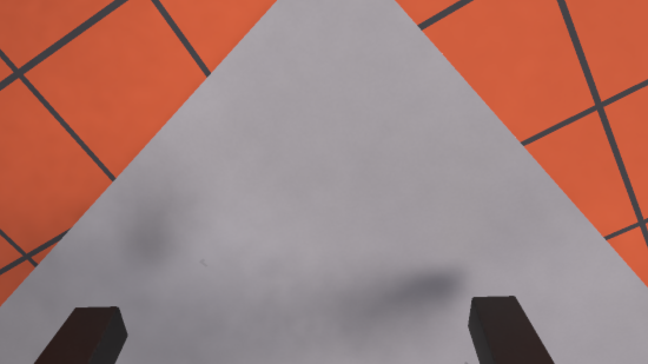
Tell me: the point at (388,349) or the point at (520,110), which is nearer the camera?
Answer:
the point at (520,110)
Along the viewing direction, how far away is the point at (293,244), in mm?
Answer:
approx. 119 mm
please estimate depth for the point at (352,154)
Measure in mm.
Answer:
approx. 108 mm
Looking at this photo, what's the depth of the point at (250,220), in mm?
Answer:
approx. 116 mm
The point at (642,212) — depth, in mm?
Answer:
approx. 112 mm
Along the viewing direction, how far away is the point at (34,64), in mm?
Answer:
approx. 102 mm
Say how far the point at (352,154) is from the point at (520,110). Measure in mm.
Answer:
approx. 36 mm
